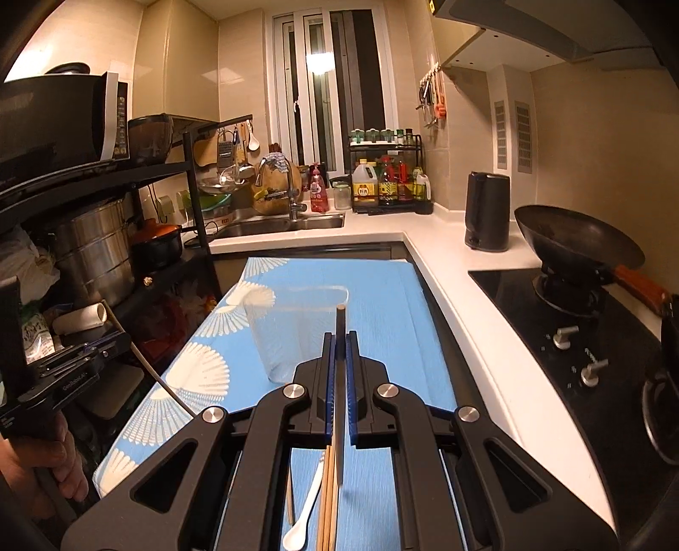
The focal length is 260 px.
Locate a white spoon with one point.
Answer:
(304,517)

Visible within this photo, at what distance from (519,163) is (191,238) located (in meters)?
1.513

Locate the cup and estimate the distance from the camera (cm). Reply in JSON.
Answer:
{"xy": [293, 334], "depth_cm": 36.0}

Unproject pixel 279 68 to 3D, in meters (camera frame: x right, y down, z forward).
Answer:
(-0.379, -1.339, 1.232)

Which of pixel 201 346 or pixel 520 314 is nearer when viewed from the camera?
pixel 520 314

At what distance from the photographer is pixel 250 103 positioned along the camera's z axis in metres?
1.250

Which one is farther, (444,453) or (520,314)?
(520,314)

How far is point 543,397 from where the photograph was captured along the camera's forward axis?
244mm

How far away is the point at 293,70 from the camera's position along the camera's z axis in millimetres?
1246

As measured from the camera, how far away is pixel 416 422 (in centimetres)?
6.3

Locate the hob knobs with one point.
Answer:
[562,336]

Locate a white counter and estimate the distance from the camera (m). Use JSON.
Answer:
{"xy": [467, 296], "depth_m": 0.501}

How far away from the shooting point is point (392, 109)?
4.260 ft

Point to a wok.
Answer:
(572,241)

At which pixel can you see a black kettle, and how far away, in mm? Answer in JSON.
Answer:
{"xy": [487, 209], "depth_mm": 669}

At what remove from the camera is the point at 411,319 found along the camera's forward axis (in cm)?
53.6

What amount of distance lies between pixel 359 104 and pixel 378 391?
1651 mm

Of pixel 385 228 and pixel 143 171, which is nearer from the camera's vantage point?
pixel 143 171

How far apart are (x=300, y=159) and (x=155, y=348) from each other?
4.351 ft

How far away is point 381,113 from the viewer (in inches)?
52.47

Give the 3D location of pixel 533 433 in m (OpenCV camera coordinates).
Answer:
(0.230, 0.184, 0.201)

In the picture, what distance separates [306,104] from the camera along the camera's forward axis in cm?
134.8

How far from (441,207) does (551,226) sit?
24.26 inches
